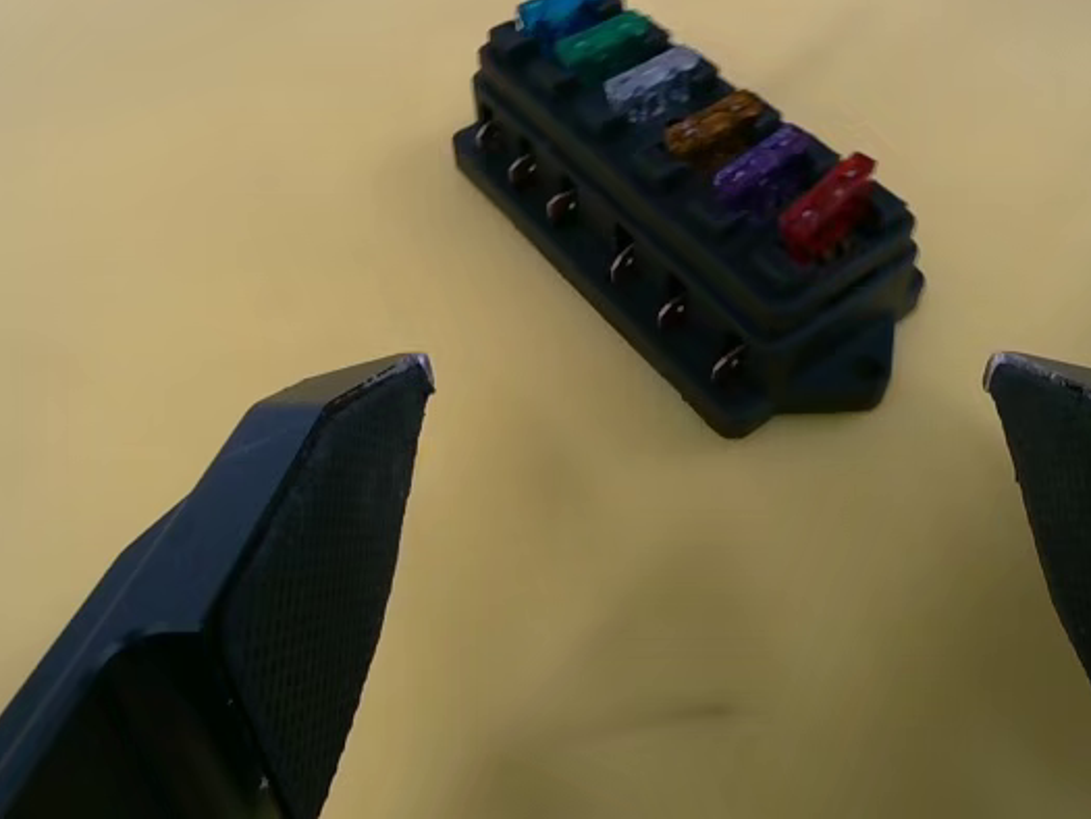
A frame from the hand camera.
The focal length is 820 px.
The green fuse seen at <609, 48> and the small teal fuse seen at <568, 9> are 15 mm apart.
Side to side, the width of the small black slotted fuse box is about 50 mm.
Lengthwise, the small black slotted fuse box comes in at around 104 mm.
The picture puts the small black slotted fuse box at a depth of 137 mm.
